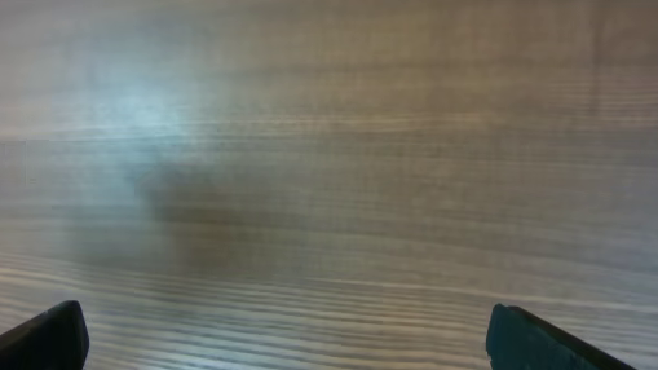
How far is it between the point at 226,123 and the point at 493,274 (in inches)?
9.68

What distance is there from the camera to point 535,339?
0.082 m

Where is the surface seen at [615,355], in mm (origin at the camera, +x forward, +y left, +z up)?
(296, -189, -112)

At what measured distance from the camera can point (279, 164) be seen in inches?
13.90

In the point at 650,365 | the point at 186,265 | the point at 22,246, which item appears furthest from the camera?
the point at 22,246

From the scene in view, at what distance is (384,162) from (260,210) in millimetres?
110

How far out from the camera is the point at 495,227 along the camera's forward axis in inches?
12.46

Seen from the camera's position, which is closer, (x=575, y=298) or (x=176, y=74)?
(x=575, y=298)

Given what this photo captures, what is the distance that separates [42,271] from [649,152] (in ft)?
1.710

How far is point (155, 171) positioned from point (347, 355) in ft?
0.756

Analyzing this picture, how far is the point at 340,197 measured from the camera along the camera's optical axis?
34.1 cm

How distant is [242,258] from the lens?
1.158 ft

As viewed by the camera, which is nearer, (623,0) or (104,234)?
(623,0)

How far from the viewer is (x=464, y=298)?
0.317 metres

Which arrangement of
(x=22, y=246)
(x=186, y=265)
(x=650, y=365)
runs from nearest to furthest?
(x=650, y=365) < (x=186, y=265) < (x=22, y=246)

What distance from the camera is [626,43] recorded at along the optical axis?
0.309 meters

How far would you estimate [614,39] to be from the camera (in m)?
0.311

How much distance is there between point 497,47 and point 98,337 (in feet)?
1.388

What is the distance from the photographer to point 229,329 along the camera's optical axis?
35.0 cm

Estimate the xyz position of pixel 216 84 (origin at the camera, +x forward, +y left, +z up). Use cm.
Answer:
(37.2, 10.2, 9.1)

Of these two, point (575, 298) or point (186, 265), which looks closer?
point (575, 298)

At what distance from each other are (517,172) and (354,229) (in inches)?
4.99

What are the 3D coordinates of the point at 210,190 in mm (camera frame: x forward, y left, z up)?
(364, 105, -5)
